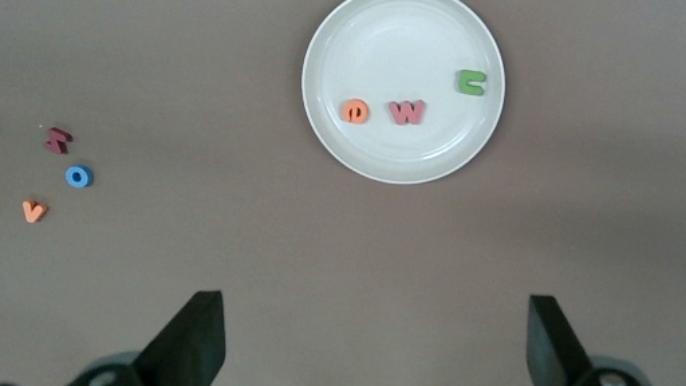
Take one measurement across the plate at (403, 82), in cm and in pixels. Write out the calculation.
Physical span ≈ 19.9 cm
Opposite edges: (302, 83), (504, 83)
Span in pixels = 504 − 302 = 202 px
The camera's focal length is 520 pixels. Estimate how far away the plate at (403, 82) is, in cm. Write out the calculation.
Distance from the camera = focal length × physical span ÷ span in pixels = 520 × 19.9 ÷ 202 = 51.2 cm
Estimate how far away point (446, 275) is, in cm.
57.6
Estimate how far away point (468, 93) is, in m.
0.520
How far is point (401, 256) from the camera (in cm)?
57.4
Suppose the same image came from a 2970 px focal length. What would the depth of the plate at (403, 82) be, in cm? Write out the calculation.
Distance from the camera = focal length × physical span ÷ span in pixels = 2970 × 19.9 ÷ 202 = 292.6 cm
